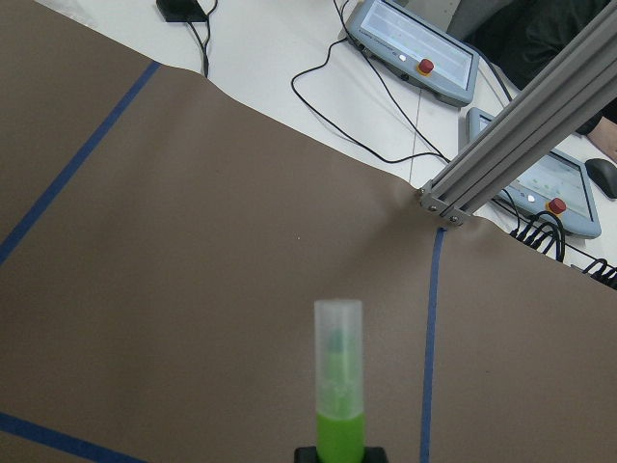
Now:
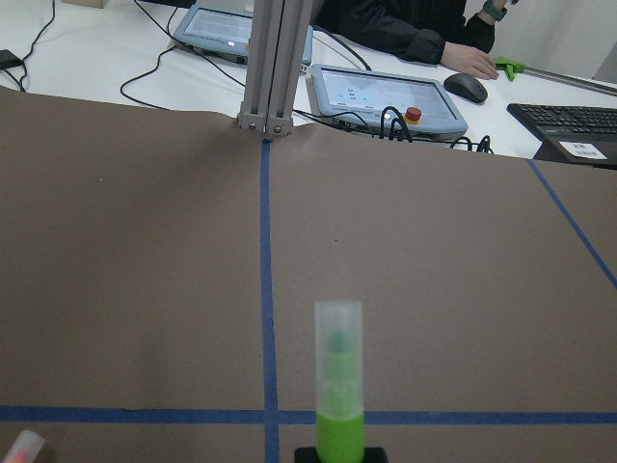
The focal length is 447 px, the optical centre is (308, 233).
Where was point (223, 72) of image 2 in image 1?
[386, 89]
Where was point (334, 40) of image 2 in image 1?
[491, 73]
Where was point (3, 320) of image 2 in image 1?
[218, 389]
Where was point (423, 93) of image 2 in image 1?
[569, 177]
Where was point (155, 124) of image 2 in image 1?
[346, 177]
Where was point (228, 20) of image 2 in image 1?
[400, 22]
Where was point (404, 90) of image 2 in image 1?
[553, 170]
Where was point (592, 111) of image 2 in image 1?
out of view
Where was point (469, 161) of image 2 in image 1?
[611, 303]
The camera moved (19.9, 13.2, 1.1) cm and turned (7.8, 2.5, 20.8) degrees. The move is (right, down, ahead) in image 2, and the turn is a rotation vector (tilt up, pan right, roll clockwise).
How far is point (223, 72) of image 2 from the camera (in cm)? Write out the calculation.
In image 1: (386, 89)
Lens distortion: small
With the camera's turn undone = (386, 89) rotated by (-7.8, -2.5, -20.8) degrees = (321, 139)
Parallax in x = 321 − 223 = 98 px
Pixels from centre = 321 − 308 = 13 px
Depth = (focal length × move right − pixels from centre × move ahead) / parallax = (447 × 19.9 − 13 × 1.1) / 98 = (8895.3 − 14.3) / 98 = 8881 / 98 = 90.6 cm
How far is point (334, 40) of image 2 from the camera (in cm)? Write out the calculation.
In image 1: (491, 73)
Lens distortion: small
With the camera's turn undone = (491, 73) rotated by (-7.8, -2.5, -20.8) degrees = (408, 92)
Parallax in x = 408 − 334 = 74 px
Pixels from centre = 408 − 308 = 100 px
Depth = (focal length × move right − pixels from centre × move ahead) / parallax = (447 × 19.9 − 100 × 1.1) / 74 = (8895.3 − 110) / 74 = 8785.3 / 74 = 118.7 cm
